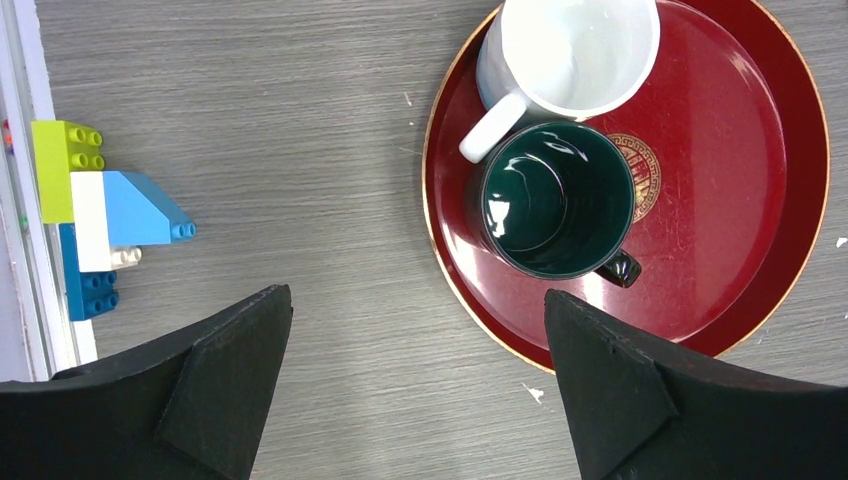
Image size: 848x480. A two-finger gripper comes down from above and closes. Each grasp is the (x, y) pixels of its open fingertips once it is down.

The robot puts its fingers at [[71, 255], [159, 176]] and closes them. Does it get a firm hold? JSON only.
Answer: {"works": true}

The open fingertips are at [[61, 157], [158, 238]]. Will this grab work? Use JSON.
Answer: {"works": false, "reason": "too_narrow"}

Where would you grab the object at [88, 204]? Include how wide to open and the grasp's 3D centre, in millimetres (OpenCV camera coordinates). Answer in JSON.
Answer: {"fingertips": [[124, 150], [168, 263]], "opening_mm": 82, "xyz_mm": [-192, -24, 297]}

